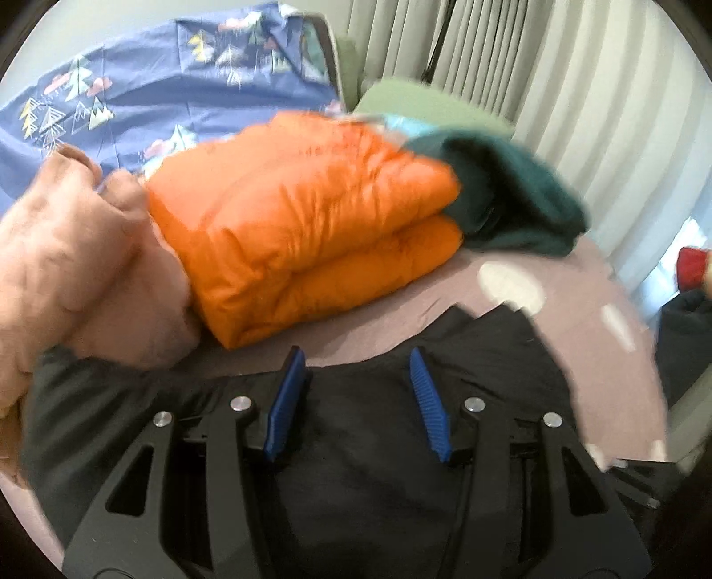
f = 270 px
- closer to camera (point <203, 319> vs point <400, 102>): point <203, 319>
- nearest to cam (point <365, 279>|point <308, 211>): point <308, 211>
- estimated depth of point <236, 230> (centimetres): 13
